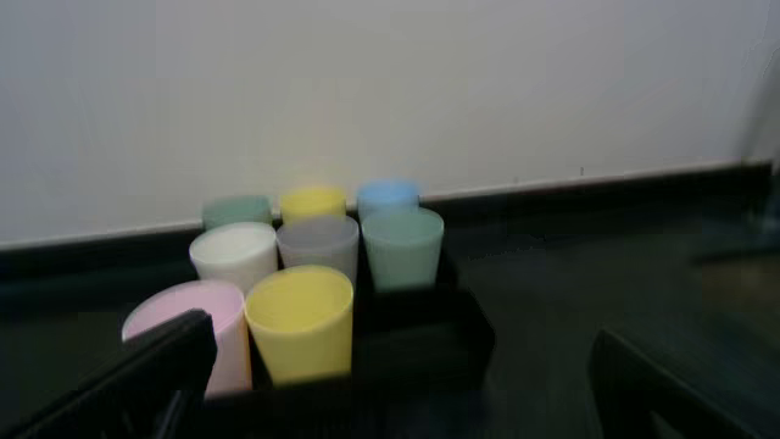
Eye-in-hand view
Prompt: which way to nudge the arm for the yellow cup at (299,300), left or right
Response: left

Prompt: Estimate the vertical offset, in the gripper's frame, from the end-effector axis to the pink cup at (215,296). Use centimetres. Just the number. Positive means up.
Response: -10.7

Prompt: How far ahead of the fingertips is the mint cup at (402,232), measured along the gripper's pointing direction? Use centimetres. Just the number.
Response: 28.0

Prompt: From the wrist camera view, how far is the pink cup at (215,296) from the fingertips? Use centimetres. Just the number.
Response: 23.3

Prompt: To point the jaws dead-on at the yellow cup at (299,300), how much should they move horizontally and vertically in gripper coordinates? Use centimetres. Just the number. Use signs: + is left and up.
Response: 7.5, -11.9

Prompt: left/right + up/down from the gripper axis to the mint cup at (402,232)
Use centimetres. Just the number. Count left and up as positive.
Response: -0.3, -11.4

